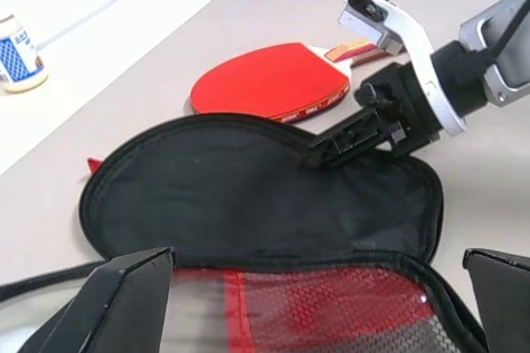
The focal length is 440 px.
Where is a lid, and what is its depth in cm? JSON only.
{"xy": [209, 183], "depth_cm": 37.1}
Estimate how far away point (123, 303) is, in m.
0.07
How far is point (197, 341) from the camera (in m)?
0.26
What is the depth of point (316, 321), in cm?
24.9
